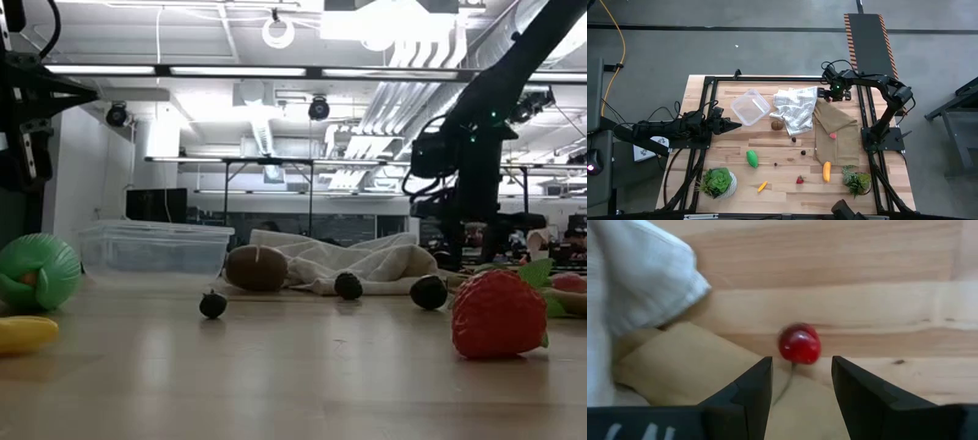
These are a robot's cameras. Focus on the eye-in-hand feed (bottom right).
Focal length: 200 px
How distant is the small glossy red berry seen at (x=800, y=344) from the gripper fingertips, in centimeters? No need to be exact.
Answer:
I estimate 1 cm.
